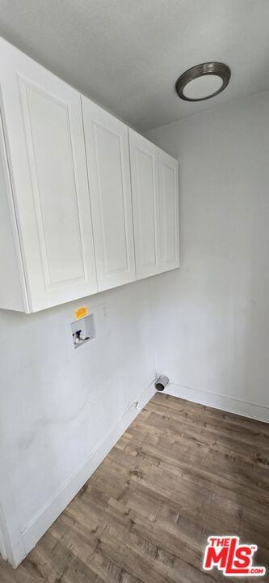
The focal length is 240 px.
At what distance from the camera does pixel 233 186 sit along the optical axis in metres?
1.82

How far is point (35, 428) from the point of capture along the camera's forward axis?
4.12 ft

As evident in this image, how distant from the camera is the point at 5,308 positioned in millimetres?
1023

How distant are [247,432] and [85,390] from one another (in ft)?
4.49

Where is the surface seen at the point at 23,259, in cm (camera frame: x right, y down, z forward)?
(-40, -12, 87)

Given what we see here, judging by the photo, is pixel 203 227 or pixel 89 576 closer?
pixel 89 576

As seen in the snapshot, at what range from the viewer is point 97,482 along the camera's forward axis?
5.20ft

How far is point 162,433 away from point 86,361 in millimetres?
980

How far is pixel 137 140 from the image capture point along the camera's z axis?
1474 millimetres

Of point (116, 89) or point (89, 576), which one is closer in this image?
point (89, 576)

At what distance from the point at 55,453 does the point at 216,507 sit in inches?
39.0

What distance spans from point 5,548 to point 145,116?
9.07 feet

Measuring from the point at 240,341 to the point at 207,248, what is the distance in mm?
826

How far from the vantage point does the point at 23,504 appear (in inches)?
48.2

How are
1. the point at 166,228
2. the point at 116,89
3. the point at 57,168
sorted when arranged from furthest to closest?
the point at 166,228
the point at 116,89
the point at 57,168

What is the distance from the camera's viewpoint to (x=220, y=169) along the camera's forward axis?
1857mm

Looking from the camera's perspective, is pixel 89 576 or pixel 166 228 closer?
pixel 89 576

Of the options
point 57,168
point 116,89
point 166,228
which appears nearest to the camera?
point 57,168

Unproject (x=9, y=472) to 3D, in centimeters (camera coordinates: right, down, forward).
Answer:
(-60, 86, 115)

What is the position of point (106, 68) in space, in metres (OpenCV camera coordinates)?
(-0.15, -1.20, 1.29)

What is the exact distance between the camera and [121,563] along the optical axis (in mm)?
1169

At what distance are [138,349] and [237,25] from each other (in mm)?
2098

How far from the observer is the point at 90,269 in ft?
3.82
